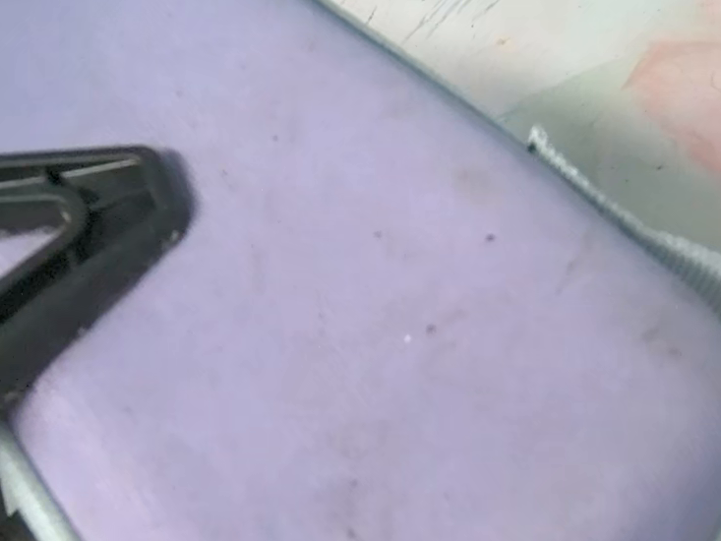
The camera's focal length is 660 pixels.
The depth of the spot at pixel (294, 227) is ten centimetres.
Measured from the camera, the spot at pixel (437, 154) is ten centimetres away.
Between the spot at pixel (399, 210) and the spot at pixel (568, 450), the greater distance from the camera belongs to the spot at pixel (399, 210).
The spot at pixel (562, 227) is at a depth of nine centimetres.
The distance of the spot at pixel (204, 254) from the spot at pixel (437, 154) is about four centimetres.
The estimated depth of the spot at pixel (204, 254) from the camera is nine centimetres.
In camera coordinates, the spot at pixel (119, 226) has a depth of nine centimetres.
